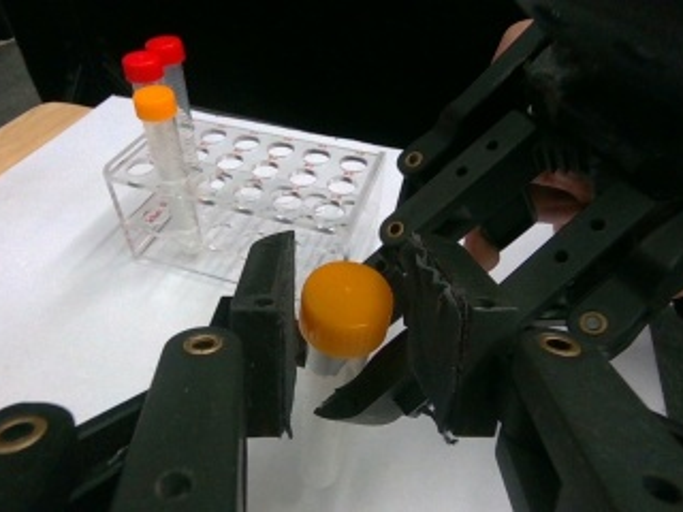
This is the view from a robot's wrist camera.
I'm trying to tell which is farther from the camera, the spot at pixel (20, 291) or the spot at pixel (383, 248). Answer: spot at pixel (20, 291)
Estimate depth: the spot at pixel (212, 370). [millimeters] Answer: 64
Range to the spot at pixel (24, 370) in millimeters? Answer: 247
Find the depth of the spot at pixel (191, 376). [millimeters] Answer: 62
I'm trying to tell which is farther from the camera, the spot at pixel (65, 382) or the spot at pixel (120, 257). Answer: spot at pixel (120, 257)
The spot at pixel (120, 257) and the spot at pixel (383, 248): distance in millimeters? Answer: 243
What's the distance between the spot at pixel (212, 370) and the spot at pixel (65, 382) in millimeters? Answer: 231
